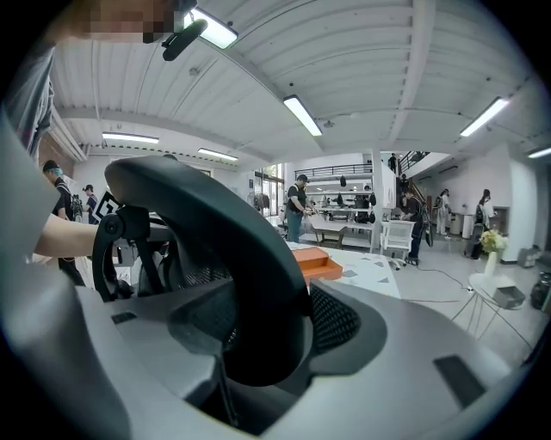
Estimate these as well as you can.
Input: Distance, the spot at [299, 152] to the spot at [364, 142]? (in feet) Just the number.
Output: 6.6
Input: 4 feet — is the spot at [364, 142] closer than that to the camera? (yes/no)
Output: No
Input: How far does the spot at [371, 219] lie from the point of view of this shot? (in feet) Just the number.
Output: 8.4
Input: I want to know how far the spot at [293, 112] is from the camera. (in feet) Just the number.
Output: 5.3
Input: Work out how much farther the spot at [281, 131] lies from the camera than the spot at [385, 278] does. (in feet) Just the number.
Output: 7.6
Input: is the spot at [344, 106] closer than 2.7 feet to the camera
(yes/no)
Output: No
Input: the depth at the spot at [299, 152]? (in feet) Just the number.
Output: 13.1
